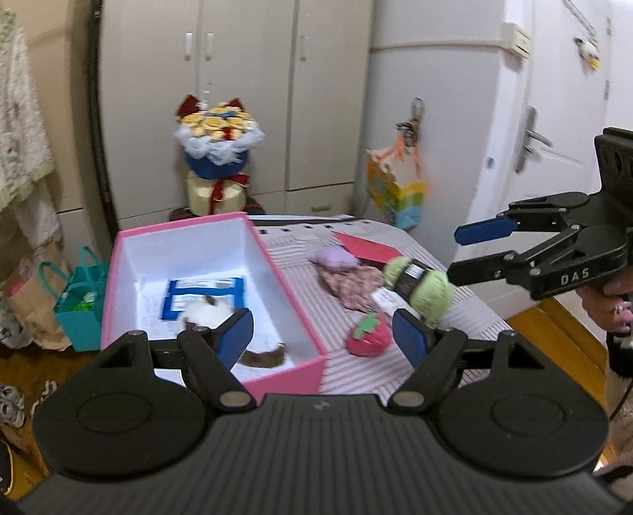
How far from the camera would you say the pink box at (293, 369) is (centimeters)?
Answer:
Maybe 23.0 centimeters.
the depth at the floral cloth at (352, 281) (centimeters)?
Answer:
45.4 centimeters, roughly.
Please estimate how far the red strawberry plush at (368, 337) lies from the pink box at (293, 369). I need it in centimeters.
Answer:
Roughly 16.3 centimeters.
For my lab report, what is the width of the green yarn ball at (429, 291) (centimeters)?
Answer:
I'd estimate 6.9 centimeters.
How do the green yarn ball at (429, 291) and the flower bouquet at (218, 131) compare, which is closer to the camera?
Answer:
The nearer one is the green yarn ball.
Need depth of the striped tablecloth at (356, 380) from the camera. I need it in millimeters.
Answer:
It's about 344 millimeters away.
